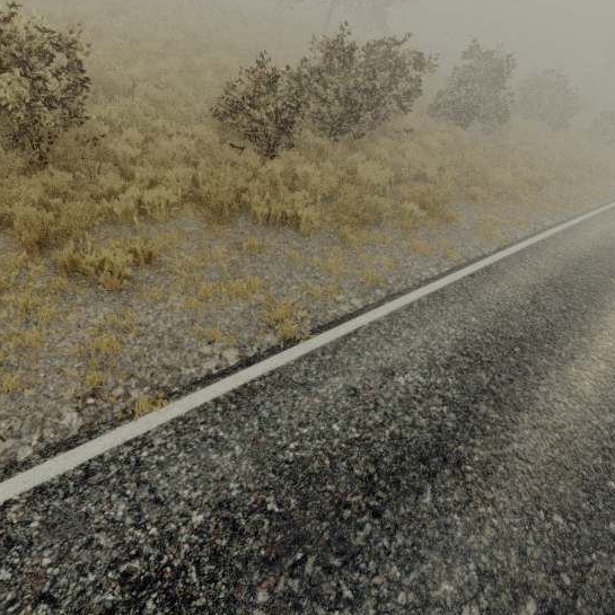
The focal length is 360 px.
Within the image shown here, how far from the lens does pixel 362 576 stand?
304 cm

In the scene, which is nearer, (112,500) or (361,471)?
(112,500)

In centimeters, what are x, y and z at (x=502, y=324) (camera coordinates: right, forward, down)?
(335, 627, 28)

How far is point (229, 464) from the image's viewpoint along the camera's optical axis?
3.40m

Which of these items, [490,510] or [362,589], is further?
[490,510]

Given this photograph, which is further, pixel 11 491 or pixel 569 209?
pixel 569 209

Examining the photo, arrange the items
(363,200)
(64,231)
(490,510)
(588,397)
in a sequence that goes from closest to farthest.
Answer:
1. (490,510)
2. (64,231)
3. (588,397)
4. (363,200)

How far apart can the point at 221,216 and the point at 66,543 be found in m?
4.95

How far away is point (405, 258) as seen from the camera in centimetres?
740

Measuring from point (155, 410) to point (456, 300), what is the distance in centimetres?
519

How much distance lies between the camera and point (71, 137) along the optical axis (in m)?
6.75

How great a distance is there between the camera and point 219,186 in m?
6.95

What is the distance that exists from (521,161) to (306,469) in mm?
16970

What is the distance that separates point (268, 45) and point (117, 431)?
865 inches

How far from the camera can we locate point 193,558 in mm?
2832

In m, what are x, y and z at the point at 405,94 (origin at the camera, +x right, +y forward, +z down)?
(3.61, 13.03, -7.87)

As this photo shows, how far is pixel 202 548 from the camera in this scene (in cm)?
289

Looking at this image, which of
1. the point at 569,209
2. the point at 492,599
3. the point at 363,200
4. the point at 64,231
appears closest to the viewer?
the point at 492,599

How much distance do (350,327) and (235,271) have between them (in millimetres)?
1998

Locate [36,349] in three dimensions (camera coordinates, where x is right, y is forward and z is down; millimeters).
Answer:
(-2910, 3856, 441)

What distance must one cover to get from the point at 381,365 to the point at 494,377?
5.71 ft

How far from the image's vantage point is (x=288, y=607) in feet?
9.09

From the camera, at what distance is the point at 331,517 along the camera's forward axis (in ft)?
10.8
